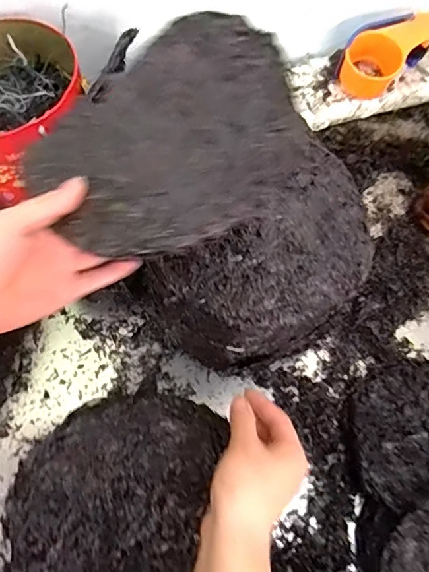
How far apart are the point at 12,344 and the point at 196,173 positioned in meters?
0.40

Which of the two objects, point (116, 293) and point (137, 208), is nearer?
point (137, 208)

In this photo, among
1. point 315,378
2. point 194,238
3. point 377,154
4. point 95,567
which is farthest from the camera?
point 377,154

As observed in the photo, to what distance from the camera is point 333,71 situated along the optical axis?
28.83 inches

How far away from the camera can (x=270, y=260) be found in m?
0.43

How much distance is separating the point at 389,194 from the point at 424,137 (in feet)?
0.40

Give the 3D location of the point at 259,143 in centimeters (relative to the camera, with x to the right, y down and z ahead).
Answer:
(2.9, -9.1, 31.4)

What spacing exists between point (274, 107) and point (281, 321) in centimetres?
17.2

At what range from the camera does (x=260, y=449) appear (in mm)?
338

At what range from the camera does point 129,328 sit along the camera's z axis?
60.7 centimetres

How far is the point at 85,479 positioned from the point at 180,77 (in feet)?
1.09

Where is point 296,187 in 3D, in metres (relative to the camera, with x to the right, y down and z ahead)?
(0.076, -0.090, 0.452)

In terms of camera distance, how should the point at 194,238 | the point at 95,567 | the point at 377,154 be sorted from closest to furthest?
1. the point at 194,238
2. the point at 95,567
3. the point at 377,154

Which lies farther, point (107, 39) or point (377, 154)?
point (377, 154)

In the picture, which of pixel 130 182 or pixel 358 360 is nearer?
pixel 130 182

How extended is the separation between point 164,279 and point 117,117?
0.459 feet

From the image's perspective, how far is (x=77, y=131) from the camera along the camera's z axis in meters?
0.35

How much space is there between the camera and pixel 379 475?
0.52 metres

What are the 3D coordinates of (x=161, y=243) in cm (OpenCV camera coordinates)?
(-3.3, -2.6, 29.7)

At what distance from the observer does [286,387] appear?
0.59 meters

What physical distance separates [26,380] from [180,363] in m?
0.19

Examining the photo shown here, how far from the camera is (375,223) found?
687 mm

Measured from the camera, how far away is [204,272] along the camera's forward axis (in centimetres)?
42.3
